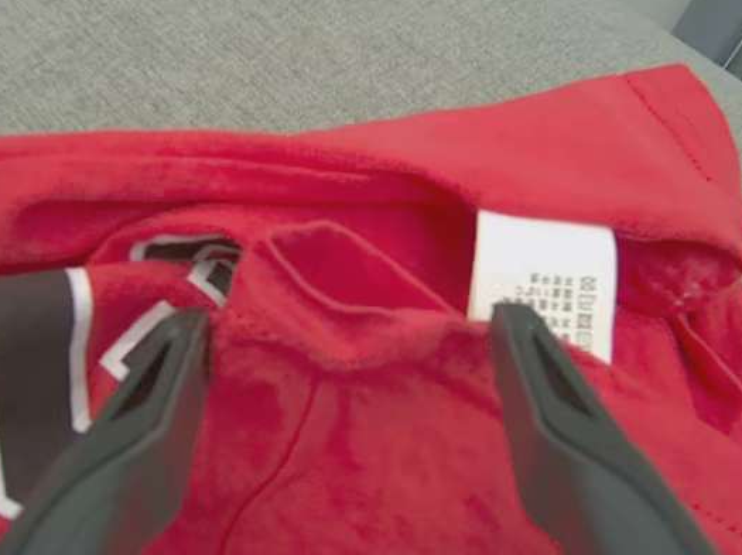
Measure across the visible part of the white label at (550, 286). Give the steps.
Actual size ≈ 2.6 cm
Edge pixels: (472, 276), (615, 295)
Apparent size = √((615 - 472)² + (295 - 276)²) = 144 px
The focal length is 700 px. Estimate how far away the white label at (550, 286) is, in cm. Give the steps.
Depth = focal length × actual size / apparent size = 700 × 2.6 / 144 = 12.6 cm
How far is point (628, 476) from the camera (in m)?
0.076
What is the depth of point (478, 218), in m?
0.121
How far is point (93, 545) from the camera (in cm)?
6.8
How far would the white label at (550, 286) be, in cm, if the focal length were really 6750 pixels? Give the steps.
Depth = focal length × actual size / apparent size = 6750 × 2.6 / 144 = 121.9 cm
